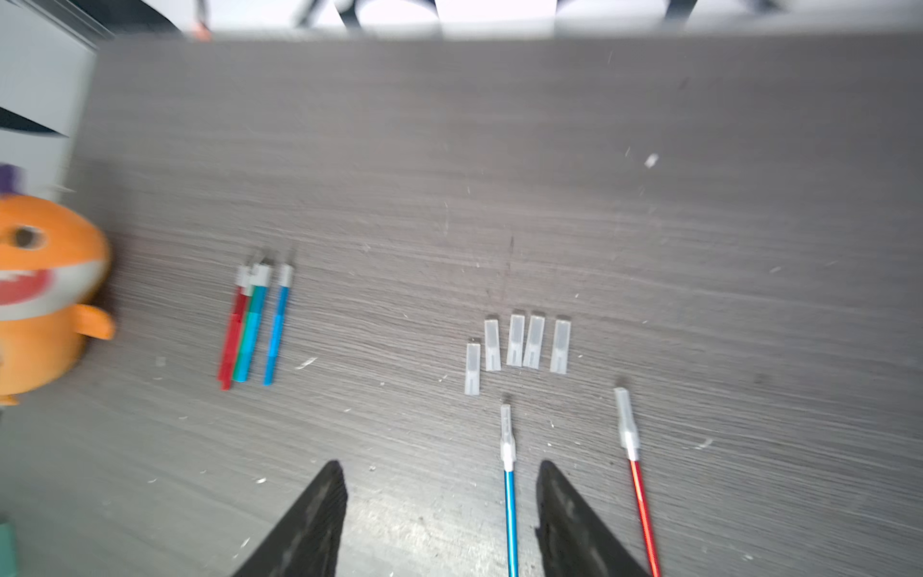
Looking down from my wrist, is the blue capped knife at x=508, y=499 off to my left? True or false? false
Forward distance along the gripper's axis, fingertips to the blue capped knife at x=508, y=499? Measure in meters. 0.105 m
